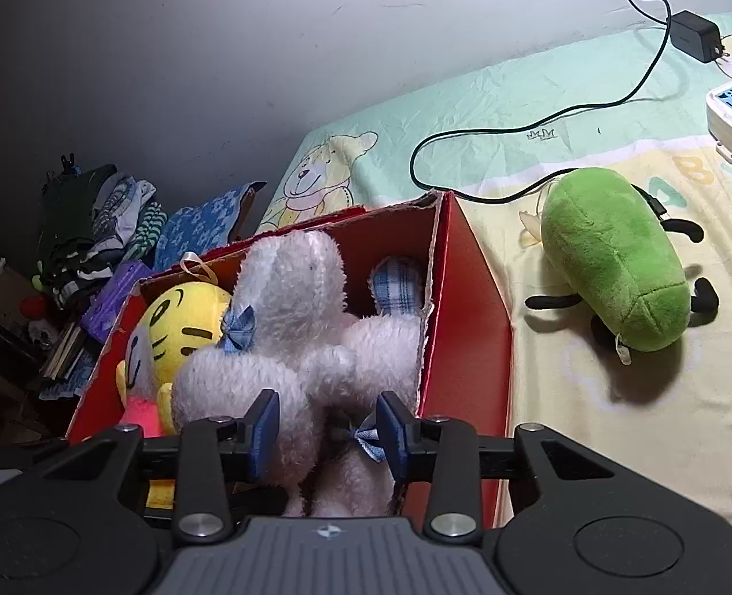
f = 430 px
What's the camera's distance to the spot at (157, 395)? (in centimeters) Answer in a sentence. It's roughly 25.5 centimeters from the lens.
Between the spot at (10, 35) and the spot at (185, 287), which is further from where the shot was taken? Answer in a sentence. My answer is the spot at (10, 35).
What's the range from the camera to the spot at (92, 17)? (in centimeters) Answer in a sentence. It's about 54.1 centimeters away.
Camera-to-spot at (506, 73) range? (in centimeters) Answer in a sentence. The camera is 50.5 centimeters from the spot at (506, 73).
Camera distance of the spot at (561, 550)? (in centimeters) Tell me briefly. Roughly 5.0 centimeters from the viewpoint.
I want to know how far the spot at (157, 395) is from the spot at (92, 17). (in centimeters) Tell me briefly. Looks like 73.0 centimeters.
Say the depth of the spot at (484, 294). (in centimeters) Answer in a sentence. The depth is 23.9 centimeters.
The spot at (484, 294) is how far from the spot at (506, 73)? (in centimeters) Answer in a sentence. My estimate is 41.9 centimeters.
